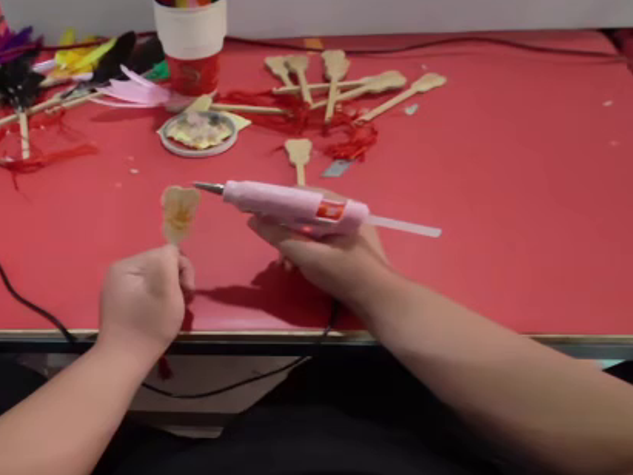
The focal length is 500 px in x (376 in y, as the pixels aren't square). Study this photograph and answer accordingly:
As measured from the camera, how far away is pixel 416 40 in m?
0.810

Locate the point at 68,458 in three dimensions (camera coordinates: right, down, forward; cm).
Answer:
(-16.0, 18.9, 27.5)

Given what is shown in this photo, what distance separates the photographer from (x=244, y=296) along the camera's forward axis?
1.510 ft

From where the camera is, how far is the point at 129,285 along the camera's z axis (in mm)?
352

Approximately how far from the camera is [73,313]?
1.380ft

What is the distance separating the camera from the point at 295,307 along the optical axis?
0.463 meters

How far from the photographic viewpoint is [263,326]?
43.9 cm

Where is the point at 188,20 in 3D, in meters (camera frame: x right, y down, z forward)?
(-0.138, -0.282, 0.595)

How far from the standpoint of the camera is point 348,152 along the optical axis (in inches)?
24.94

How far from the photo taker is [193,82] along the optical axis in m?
0.658

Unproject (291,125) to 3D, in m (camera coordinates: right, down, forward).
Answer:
(-0.036, -0.161, 0.654)

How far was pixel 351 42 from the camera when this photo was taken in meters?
0.798

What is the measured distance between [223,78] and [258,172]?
0.216 metres

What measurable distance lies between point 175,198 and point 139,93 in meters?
0.349

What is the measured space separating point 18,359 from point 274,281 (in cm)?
27.1
